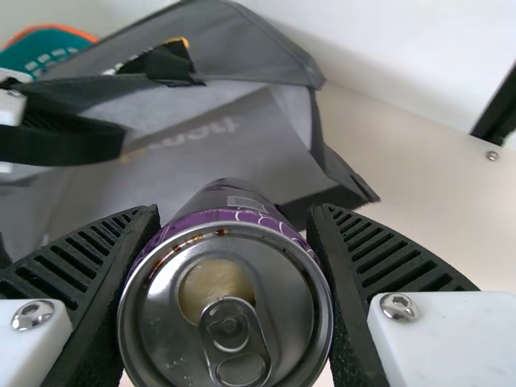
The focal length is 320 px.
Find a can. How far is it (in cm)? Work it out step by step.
Position in the image: (224, 306)
Endpoints: (127, 282), (326, 282)
Span in the image = 326 - 127 = 199 px
Physical span ≈ 5.0 cm
Depth = focal length * physical span / span in the image = 320 * 5.0 / 199 = 8.0 cm
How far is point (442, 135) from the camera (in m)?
0.43
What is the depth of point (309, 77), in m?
0.19
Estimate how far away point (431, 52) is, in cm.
35.9
